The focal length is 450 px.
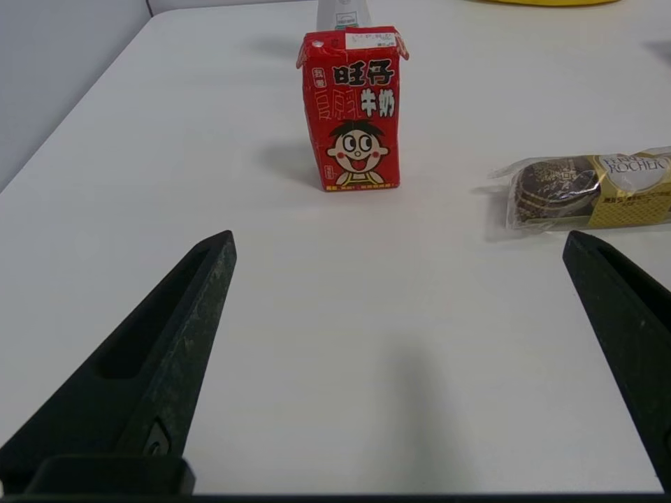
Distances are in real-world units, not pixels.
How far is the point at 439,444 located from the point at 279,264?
0.15m

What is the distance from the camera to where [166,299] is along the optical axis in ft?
0.32

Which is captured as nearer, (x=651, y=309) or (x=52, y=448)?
(x=52, y=448)

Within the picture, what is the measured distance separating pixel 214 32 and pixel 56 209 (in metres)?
0.36

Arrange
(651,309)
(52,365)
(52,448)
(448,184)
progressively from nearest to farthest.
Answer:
1. (52,448)
2. (651,309)
3. (52,365)
4. (448,184)

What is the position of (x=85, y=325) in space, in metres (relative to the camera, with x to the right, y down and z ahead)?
(-0.147, 0.044, 0.274)

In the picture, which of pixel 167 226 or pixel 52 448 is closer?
pixel 52 448

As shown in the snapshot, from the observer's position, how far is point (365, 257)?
0.29 meters

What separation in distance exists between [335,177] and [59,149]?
273 millimetres

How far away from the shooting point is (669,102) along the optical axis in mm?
376

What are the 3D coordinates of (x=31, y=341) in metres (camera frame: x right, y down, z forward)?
(-0.176, 0.052, 0.270)

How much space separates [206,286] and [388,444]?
0.14 meters

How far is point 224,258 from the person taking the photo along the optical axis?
0.12 metres

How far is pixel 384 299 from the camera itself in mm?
263

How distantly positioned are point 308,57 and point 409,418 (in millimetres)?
206

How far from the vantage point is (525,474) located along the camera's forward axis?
7.34 inches

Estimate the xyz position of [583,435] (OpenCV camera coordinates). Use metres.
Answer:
(0.112, 0.083, 0.194)

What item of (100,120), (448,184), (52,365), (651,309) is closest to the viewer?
(651,309)

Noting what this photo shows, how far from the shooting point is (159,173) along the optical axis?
0.38 meters

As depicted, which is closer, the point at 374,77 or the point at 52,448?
the point at 52,448

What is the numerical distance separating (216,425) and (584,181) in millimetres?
243

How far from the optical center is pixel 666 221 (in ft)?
0.90

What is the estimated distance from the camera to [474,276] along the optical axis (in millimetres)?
266
